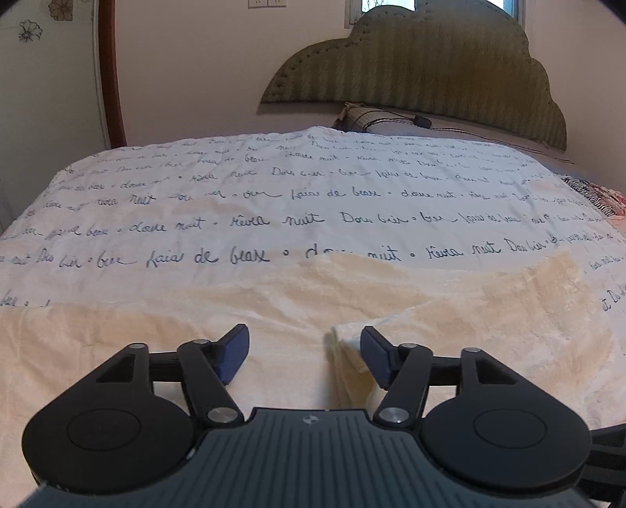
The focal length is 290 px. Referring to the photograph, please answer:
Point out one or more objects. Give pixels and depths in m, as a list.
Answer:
- padded green headboard (430, 67): 1.090 m
- pants (344, 360): 0.163 m
- bed cover (313, 195): 0.361 m
- pillow (376, 117): 0.990 m

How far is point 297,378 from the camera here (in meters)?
0.169

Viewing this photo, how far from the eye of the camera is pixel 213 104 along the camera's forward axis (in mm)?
1159

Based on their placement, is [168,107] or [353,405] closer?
[353,405]

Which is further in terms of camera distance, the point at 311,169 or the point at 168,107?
the point at 168,107

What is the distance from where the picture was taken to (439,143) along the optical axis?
621 millimetres

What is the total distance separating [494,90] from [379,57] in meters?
0.702

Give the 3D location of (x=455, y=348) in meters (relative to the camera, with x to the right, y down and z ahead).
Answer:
(0.089, 0.053, 0.156)

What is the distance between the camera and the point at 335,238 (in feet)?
0.950

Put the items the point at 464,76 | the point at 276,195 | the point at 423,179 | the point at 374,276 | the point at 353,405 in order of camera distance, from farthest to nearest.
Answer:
the point at 464,76, the point at 423,179, the point at 276,195, the point at 374,276, the point at 353,405

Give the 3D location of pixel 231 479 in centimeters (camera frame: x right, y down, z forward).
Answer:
(-1.4, 3.9, 4.0)

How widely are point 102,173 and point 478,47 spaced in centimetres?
166.7

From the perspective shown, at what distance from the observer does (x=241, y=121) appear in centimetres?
122.9

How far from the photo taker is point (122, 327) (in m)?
0.162

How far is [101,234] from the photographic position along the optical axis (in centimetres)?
27.4

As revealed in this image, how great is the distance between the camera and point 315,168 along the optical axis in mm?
430

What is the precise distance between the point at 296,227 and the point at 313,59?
1.140m

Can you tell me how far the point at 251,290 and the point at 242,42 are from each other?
129.1 centimetres
